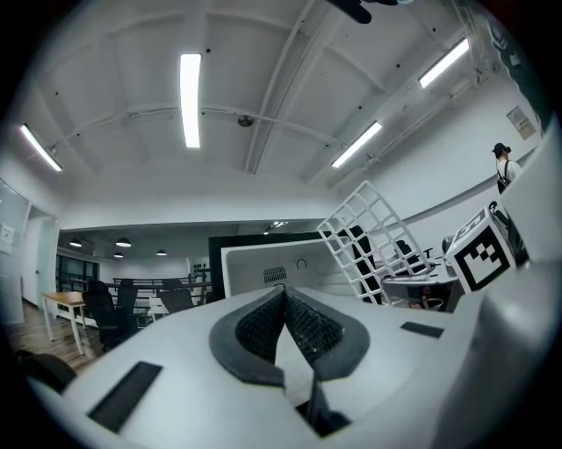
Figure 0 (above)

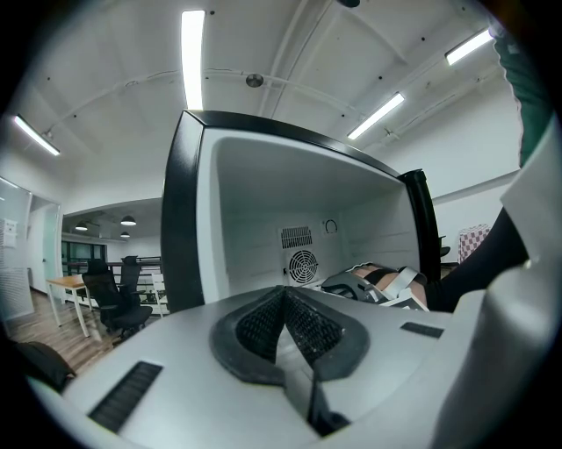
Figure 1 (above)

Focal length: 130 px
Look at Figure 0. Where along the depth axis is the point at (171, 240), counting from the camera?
~3.10 meters
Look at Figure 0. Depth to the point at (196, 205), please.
~2.31 meters
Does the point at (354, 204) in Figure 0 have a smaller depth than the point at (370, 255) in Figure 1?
nope
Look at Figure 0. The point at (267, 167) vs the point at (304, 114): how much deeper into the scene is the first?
~1.22 meters
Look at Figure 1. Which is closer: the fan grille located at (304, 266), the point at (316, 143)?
the point at (316, 143)
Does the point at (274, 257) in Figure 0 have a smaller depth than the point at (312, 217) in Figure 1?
nope
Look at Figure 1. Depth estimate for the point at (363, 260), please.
~0.33 meters
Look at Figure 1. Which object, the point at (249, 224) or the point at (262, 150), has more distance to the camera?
the point at (249, 224)
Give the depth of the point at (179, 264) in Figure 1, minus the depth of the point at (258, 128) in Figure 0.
-1.90 meters
